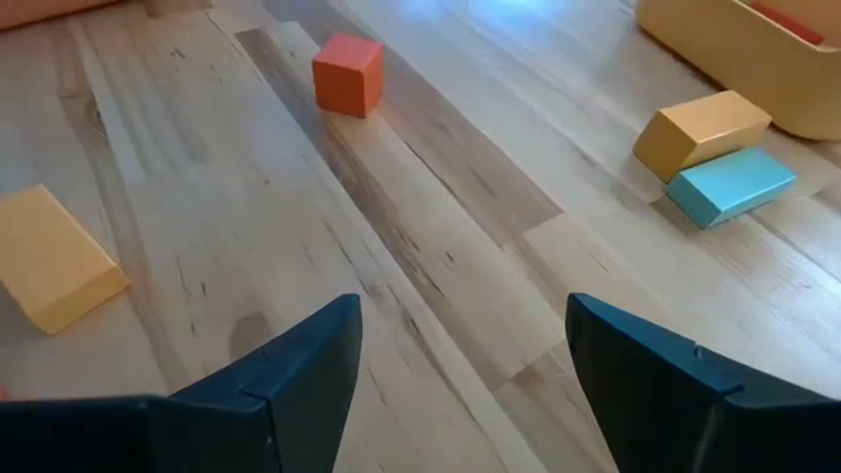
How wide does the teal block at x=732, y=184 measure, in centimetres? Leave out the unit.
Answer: 3.2
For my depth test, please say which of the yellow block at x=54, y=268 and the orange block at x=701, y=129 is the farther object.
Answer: orange block
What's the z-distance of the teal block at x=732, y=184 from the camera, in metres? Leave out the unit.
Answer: 0.214
